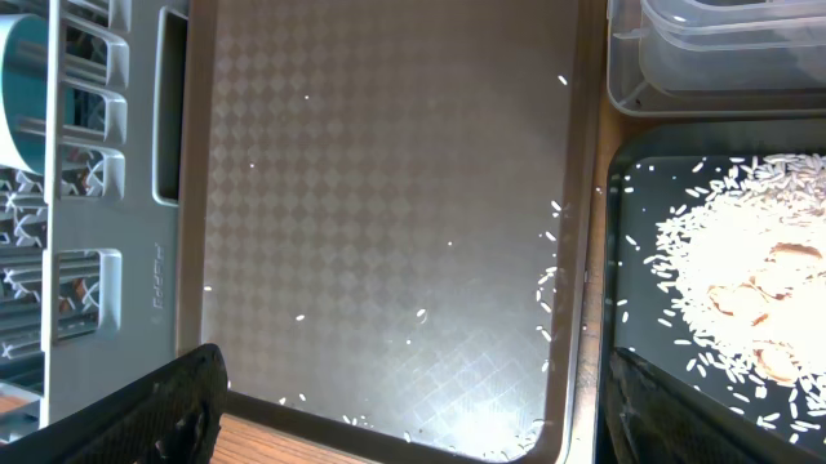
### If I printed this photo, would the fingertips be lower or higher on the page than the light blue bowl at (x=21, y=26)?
The fingertips are lower in the photo.

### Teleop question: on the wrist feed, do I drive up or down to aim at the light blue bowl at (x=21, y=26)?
Direction: up.

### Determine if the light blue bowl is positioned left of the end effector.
Yep.

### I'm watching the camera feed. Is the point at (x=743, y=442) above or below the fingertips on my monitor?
In the image, the point at (x=743, y=442) is below the fingertips.

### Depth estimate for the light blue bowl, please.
278 mm or so.

